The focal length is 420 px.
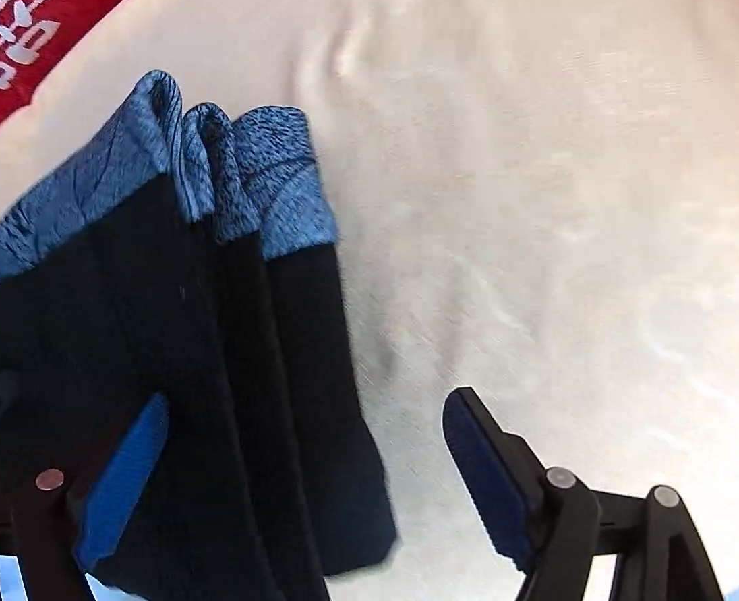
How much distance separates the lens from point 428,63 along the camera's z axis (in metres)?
0.154

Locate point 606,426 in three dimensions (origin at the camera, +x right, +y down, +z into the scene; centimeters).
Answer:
(9.4, 4.9, 13.8)

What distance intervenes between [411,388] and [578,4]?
0.594ft

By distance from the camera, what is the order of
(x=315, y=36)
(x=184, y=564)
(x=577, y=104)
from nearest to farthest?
(x=184, y=564) → (x=577, y=104) → (x=315, y=36)

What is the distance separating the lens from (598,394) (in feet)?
0.455

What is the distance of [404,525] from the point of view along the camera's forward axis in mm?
163

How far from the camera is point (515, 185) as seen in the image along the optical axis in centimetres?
14.5

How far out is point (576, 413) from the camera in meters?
0.141

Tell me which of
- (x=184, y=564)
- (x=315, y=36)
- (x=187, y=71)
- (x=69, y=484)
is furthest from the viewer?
(x=187, y=71)

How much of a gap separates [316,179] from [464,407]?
90mm

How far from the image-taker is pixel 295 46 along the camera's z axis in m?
0.176

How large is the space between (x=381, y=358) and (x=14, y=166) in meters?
0.428

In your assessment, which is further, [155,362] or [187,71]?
[187,71]

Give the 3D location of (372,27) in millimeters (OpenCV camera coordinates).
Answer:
(6, -124, 162)

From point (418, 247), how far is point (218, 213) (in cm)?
7.5

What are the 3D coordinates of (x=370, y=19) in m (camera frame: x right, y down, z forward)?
(0.005, -0.130, 0.162)

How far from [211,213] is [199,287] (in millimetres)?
22

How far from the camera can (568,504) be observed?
0.067 metres

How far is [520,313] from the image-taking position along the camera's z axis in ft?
0.479

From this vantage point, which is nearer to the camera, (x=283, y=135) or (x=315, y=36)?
(x=283, y=135)

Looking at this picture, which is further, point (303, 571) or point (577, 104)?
point (577, 104)

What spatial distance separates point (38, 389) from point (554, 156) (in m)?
0.244

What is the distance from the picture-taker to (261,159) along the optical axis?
0.129 meters
